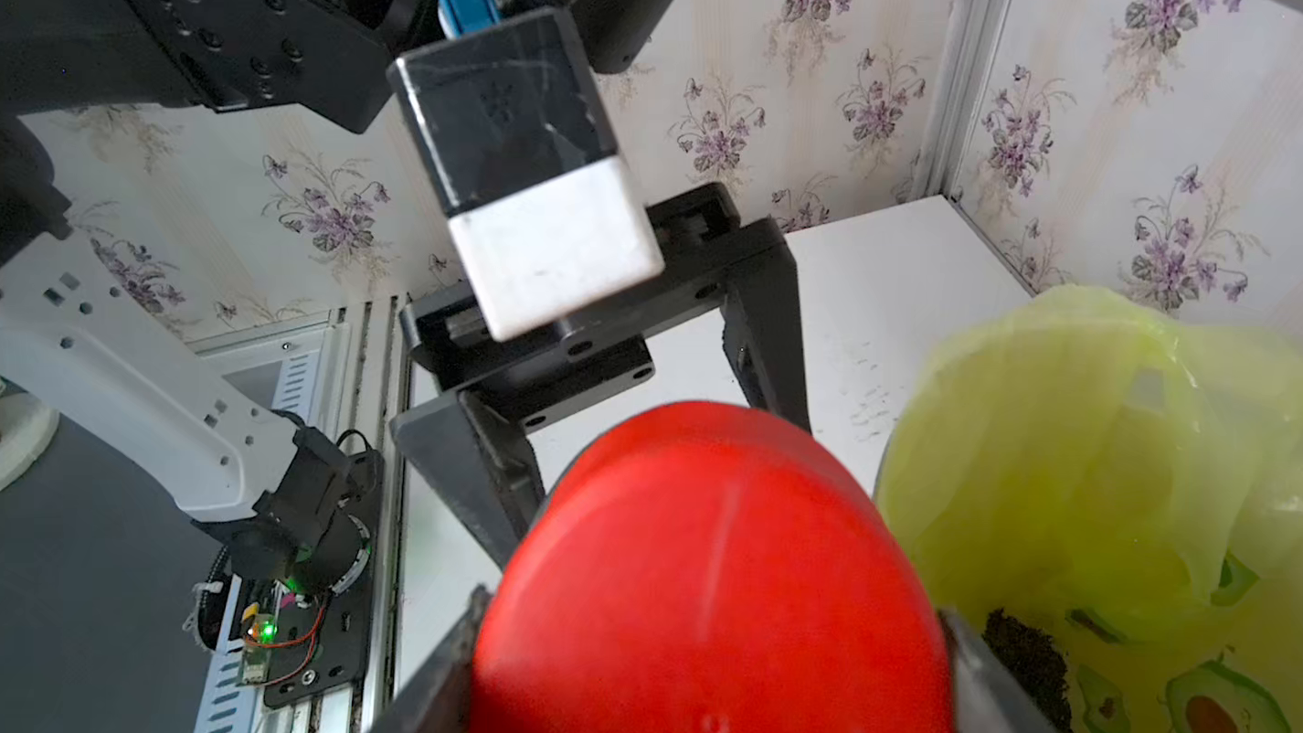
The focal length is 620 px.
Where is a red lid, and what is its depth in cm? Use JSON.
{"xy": [715, 668], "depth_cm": 7.5}
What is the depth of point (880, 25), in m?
0.724
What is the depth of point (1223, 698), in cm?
33.4
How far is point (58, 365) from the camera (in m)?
0.315
